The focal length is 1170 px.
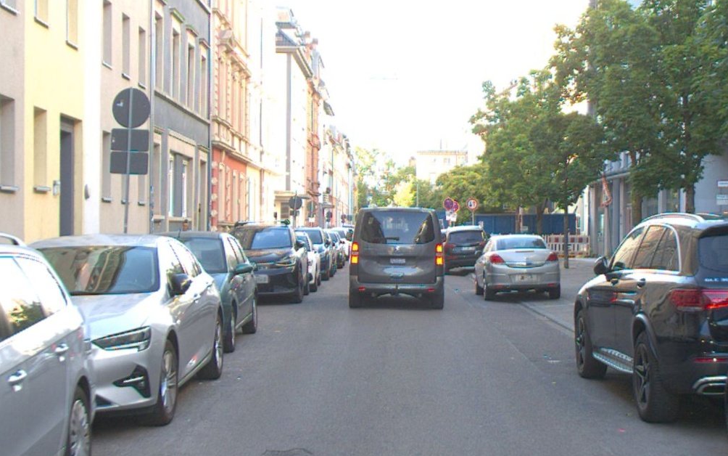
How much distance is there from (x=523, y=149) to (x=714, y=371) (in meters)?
40.9

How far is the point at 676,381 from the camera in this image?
29.6ft

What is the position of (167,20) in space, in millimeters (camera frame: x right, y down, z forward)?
(-5512, -5532, 33151)

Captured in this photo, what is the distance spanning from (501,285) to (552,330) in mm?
7336

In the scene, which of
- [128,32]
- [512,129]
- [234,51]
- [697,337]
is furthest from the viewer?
[512,129]

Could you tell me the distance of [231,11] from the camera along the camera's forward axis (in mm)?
47615

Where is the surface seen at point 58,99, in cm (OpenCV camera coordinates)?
(-564, -227, 2193)

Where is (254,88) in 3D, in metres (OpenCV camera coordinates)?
(-4.99, -6.01, 53.53)

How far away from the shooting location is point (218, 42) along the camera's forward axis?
138 feet

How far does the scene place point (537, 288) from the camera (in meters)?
26.6

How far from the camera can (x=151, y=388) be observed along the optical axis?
8.80m

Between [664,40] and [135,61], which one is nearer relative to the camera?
[664,40]

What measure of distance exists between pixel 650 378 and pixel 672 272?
0.85 metres

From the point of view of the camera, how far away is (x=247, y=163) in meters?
51.8

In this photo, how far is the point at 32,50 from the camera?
2032cm

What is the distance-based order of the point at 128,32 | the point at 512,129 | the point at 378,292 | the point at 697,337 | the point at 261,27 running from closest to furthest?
the point at 697,337 < the point at 378,292 < the point at 128,32 < the point at 512,129 < the point at 261,27

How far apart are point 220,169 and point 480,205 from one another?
3112cm

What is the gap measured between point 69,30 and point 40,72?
259cm

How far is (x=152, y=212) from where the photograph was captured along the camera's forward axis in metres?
30.1

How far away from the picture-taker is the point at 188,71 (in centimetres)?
3728

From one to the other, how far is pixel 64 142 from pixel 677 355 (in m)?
16.9

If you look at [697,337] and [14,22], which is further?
[14,22]

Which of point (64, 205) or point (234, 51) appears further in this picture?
point (234, 51)
